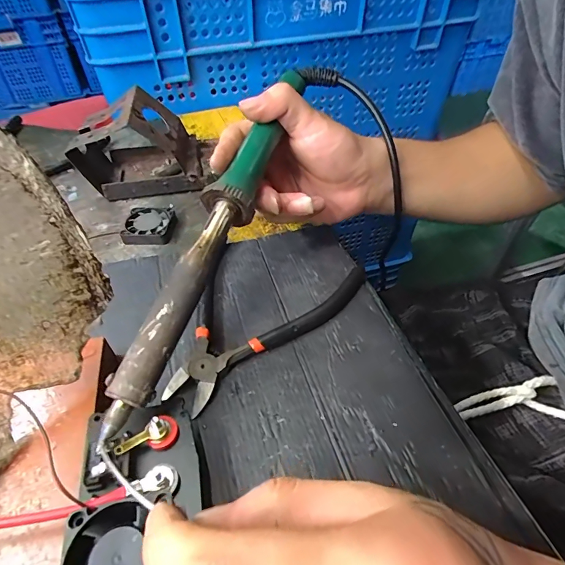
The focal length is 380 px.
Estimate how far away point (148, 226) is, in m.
0.336
